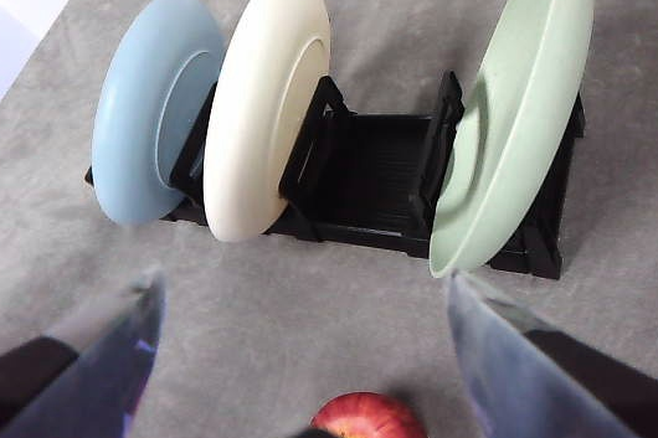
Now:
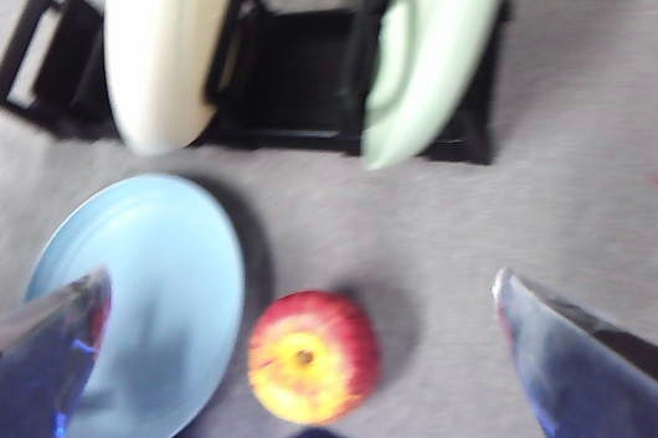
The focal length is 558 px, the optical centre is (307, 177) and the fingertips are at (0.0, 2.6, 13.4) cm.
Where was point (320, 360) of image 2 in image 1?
out of view
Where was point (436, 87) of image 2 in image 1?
[503, 196]
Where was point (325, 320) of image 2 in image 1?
[379, 425]
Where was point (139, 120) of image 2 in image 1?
[222, 206]
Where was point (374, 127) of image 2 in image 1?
[441, 230]
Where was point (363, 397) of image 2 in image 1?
out of view
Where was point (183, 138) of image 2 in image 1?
[258, 226]
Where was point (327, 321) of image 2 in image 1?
[381, 427]
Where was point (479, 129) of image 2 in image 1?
[546, 242]
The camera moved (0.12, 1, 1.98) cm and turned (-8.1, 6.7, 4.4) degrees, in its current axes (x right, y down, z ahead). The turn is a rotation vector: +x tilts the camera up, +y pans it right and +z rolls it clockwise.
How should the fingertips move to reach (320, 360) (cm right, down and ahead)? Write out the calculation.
In image 1: out of view, so can't triangulate
Estimated depth ≈ 30.9 cm
Right of the camera = (x − centre x) × depth / focal length = (320 − 307) × 30.9 / 558 = 0.7 cm
Down from the camera = (y − centre y) × depth / focal length = (360 − 177) × 30.9 / 558 = 10.1 cm
From the fingertips = (right, down, depth) − fingertips = (0.7, 10.1, 30.9) − (0.0, 2.6, 13.4) = (0.7, 7.5, 17.5) cm
Between the fingers? no
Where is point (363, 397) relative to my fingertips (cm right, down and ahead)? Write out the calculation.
In image 1: out of view, so can't triangulate
Estimated depth ≈ 30.5 cm
Right of the camera = (x − centre x) × depth / focal length = (363 − 307) × 30.5 / 558 = 3.1 cm
Down from the camera = (y − centre y) × depth / focal length = (397 − 177) × 30.5 / 558 = 12.0 cm
From the fingertips = (right, down, depth) − fingertips = (3.1, 12.0, 30.5) − (0.0, 2.6, 13.4) = (3.1, 9.4, 17.1) cm
Between the fingers? no
